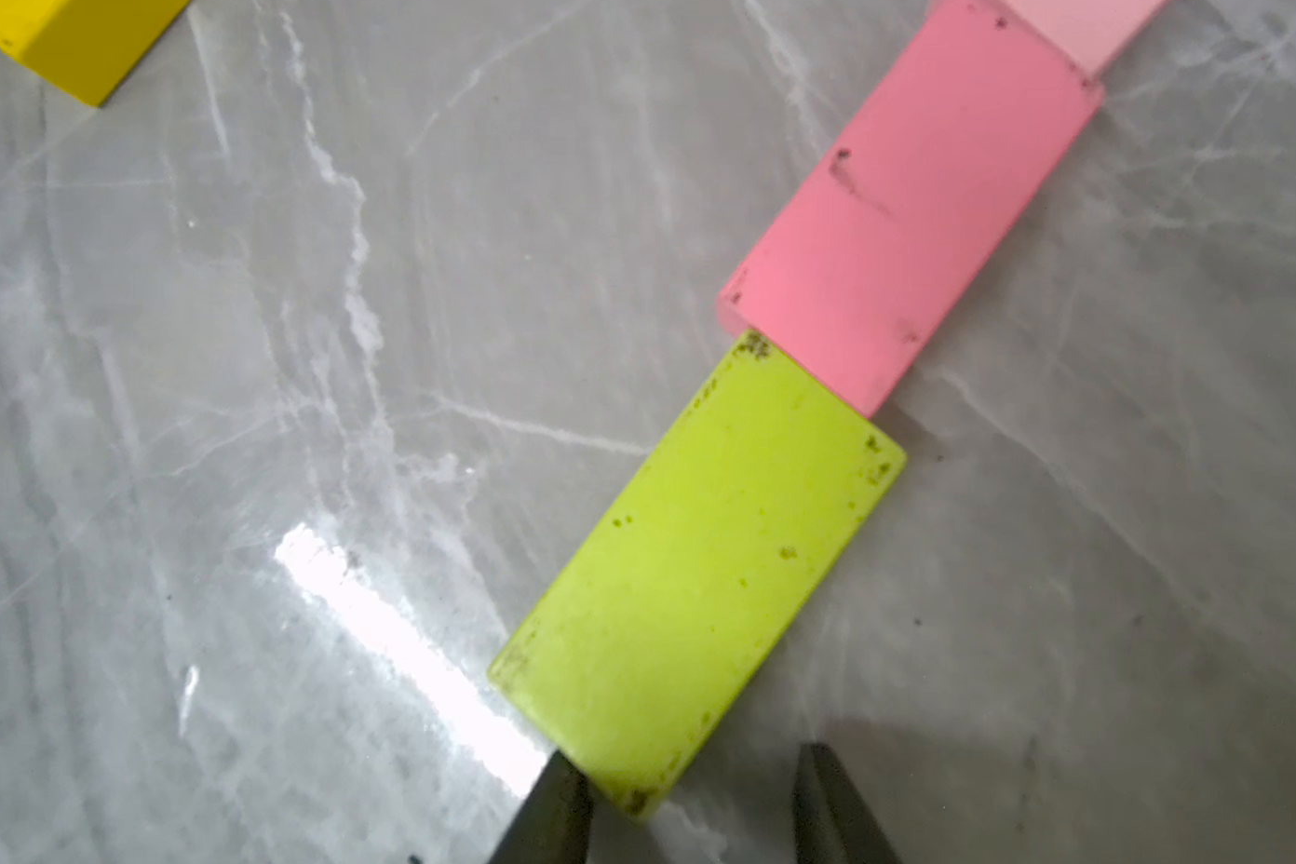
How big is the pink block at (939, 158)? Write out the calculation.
Real size: about 6.0 cm
Endpoints: (794, 358), (1031, 33)
Apparent size = sqrt((1031 - 794)^2 + (358 - 33)^2) = 402 px
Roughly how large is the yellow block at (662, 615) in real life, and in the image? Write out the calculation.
Real size: about 6.0 cm
Endpoints: (563, 750), (829, 391)
Apparent size = sqrt((829 - 563)^2 + (750 - 391)^2) = 447 px
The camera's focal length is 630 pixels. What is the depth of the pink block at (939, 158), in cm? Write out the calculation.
Depth = focal length * real size / apparent size = 630 * 6.0 / 402 = 9.4 cm
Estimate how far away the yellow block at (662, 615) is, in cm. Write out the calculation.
Depth = focal length * real size / apparent size = 630 * 6.0 / 447 = 8.5 cm
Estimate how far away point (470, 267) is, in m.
0.112
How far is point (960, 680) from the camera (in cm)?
9.9
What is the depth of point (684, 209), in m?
0.112
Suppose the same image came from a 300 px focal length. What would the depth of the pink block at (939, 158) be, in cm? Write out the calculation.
Depth = focal length * real size / apparent size = 300 * 6.0 / 402 = 4.5 cm
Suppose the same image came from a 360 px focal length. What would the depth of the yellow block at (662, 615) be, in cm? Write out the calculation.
Depth = focal length * real size / apparent size = 360 * 6.0 / 447 = 4.8 cm
